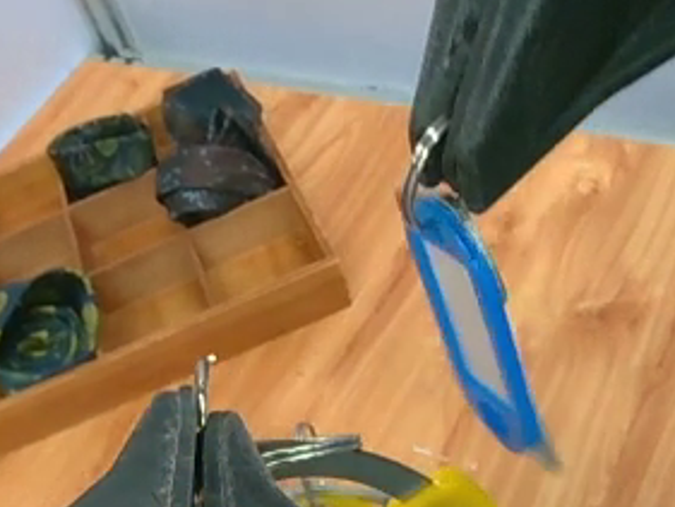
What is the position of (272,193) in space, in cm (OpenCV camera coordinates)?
(-4.9, -4.4, 69.4)

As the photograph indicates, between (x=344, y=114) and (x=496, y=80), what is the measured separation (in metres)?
0.696

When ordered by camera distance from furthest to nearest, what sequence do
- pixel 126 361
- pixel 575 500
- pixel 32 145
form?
pixel 32 145
pixel 126 361
pixel 575 500

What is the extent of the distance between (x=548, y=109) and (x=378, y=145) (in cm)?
64.5

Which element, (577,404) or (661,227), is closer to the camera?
(577,404)

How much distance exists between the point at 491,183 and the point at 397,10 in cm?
71.2

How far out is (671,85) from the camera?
75.9 cm

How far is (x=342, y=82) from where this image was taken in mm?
911

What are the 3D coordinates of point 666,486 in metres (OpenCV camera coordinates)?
(0.179, 0.129, 0.538)

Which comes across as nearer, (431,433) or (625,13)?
(625,13)

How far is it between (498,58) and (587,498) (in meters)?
0.460

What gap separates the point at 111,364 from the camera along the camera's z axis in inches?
24.61

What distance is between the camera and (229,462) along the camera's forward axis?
0.111 meters

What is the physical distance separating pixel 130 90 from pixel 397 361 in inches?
17.55

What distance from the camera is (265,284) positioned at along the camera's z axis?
638 mm

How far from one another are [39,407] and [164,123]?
0.266 metres

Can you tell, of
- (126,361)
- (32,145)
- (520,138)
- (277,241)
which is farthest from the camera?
(32,145)

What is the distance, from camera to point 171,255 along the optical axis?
69.9 centimetres

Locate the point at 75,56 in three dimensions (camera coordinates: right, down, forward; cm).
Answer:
(-28.0, -21.1, 98.7)

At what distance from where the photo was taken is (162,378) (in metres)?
0.651

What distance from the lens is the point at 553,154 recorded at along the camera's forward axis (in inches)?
28.69

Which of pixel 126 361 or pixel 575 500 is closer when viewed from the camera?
pixel 575 500

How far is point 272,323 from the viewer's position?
65.4cm
